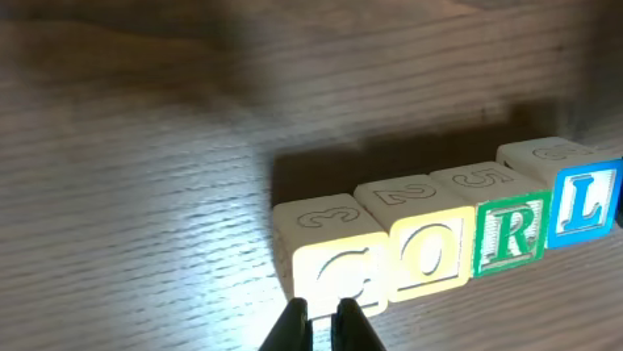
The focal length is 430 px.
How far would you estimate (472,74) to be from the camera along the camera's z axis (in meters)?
0.15

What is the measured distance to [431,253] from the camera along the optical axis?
0.13 m

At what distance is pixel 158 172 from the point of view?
13.1 centimetres

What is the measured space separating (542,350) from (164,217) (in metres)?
0.20

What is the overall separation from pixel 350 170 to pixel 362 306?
0.05 metres

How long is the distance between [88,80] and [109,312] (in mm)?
75

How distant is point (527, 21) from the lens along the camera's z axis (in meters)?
0.15

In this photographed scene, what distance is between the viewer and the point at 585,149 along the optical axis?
0.500 feet

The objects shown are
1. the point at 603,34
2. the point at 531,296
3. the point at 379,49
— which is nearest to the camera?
the point at 379,49

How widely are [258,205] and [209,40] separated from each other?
0.06 meters

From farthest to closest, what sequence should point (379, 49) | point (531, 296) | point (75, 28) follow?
1. point (531, 296)
2. point (379, 49)
3. point (75, 28)

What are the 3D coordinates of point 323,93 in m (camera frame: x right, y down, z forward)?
(0.004, -0.026, 0.137)

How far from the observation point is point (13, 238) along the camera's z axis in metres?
0.12

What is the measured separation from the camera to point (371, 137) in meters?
0.15

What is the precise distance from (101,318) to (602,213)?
17.6cm

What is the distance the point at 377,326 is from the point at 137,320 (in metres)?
0.09

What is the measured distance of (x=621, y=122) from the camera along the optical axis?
0.585ft

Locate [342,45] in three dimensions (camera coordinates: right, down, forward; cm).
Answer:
(1.0, -4.1, 13.4)

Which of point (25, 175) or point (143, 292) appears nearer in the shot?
point (25, 175)

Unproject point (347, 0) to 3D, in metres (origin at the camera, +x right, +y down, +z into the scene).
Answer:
(0.011, -0.053, 0.129)

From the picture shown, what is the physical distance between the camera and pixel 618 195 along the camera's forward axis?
0.15 metres

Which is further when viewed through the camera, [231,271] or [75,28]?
[231,271]

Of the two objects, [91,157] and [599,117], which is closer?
[91,157]
